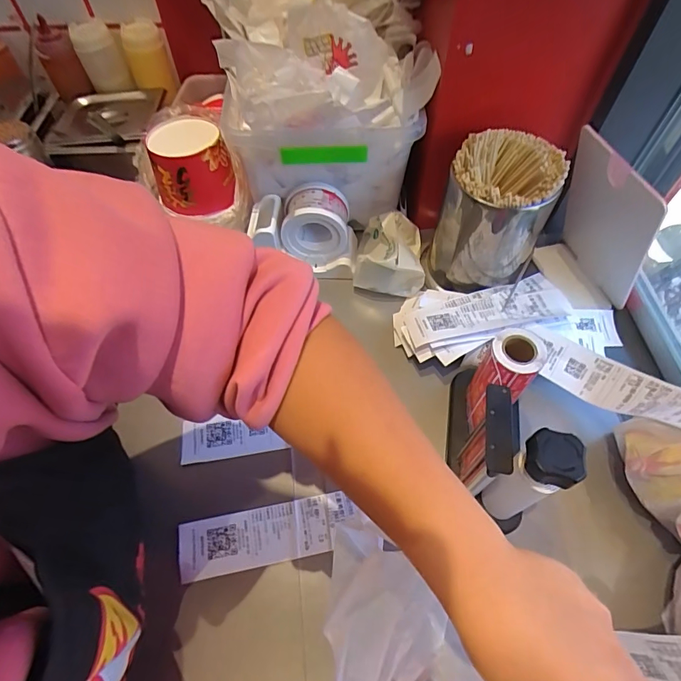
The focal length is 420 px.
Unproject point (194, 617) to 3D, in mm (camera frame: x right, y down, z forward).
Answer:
(-136, 258, 394)

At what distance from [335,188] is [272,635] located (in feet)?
1.69

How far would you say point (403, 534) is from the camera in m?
0.23

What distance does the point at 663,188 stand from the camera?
646mm

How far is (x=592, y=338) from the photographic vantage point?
55.7 centimetres

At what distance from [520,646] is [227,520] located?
31.4cm

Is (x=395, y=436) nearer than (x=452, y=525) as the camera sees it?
No

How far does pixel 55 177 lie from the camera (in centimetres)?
20.1

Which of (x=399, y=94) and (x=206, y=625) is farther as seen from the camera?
(x=399, y=94)

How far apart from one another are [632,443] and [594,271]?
0.28m

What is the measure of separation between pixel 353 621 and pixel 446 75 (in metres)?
0.54

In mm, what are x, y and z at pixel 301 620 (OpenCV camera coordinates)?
(-36, 261, 395)

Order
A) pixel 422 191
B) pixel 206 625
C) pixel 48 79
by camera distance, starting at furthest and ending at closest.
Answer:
1. pixel 48 79
2. pixel 422 191
3. pixel 206 625

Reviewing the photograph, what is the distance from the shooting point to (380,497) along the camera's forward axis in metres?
0.23

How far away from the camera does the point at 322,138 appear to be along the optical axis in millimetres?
524

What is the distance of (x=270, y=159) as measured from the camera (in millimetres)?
538

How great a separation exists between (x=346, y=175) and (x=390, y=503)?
46.0cm

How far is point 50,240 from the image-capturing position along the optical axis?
188mm

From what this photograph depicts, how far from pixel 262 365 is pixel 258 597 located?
28.7cm

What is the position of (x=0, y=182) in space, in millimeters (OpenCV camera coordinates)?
(-148, -69, 184)

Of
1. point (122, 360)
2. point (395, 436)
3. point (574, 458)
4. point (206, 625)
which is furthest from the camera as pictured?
point (206, 625)

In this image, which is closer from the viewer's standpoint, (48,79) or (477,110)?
(477,110)

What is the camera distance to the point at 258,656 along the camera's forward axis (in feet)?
1.25
